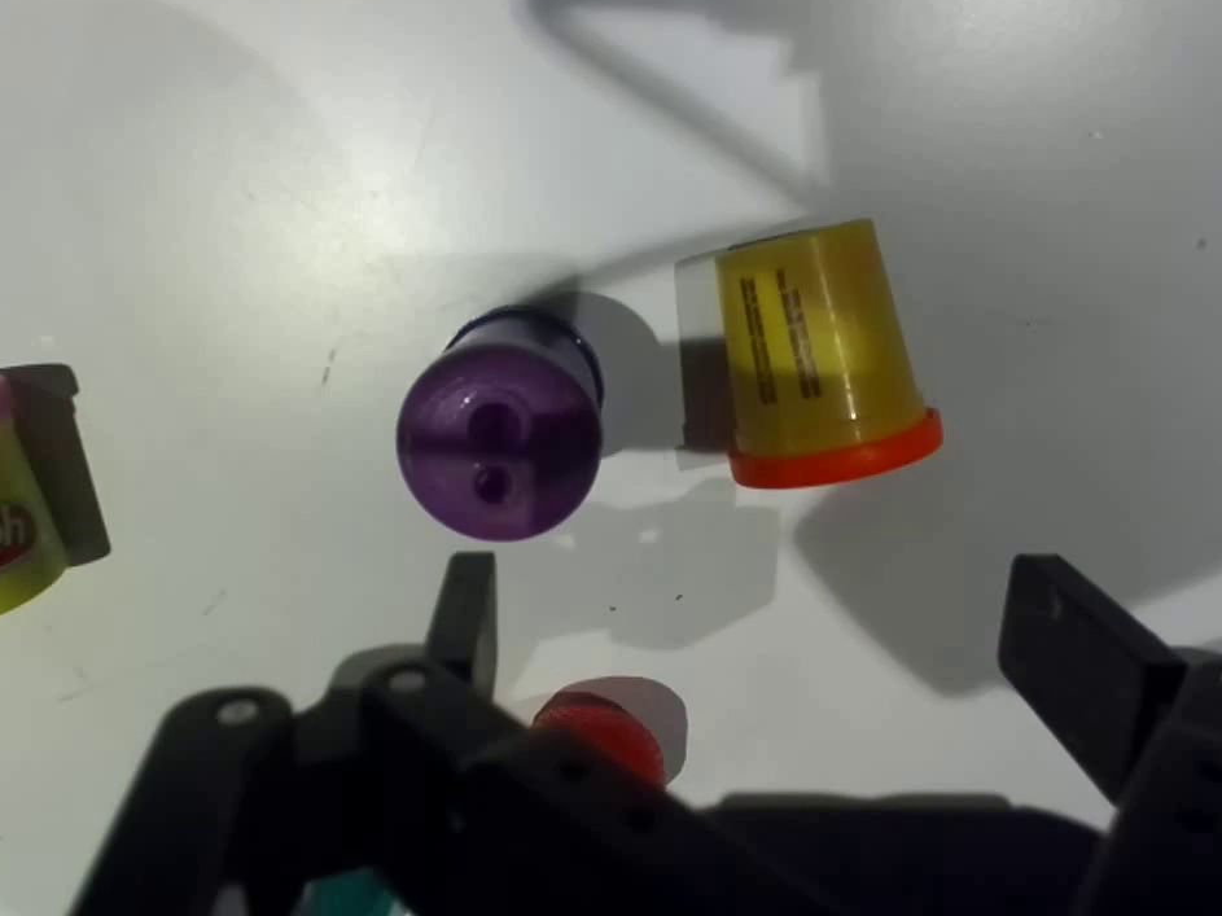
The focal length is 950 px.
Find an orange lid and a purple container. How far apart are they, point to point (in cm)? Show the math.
Orange lid: at (861, 460), depth ~ 21.3 cm
Purple container: at (498, 419), depth ~ 20.1 cm
Gap across the image ~ 8.1 cm
Depth gap = 21.3 - 20.1 = 1.2 cm
Distance = sqrt(gap across the image**2 + depth gap**2) = sqrt(8.1**2 + 1.2**2) = 8.2 cm
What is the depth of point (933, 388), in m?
0.257
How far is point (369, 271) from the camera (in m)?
0.253
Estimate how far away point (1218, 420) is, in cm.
25.6
